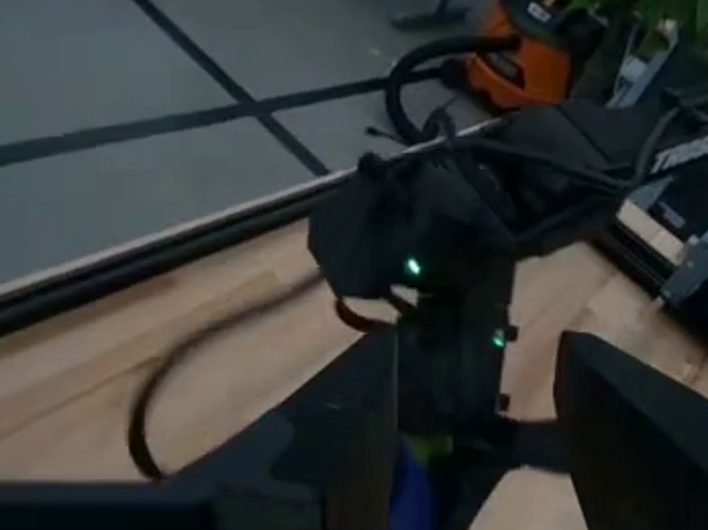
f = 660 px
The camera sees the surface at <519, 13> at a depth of 2.8 meters.
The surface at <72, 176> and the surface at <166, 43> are 0.9 meters apart.
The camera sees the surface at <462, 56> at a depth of 2.9 meters.
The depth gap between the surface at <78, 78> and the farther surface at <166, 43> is 0.3 meters.
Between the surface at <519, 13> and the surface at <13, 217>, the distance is 2.2 meters.
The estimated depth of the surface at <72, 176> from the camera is 1.8 meters.
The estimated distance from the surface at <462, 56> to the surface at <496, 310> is 2.8 meters.
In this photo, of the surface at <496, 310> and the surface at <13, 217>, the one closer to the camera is the surface at <496, 310>.
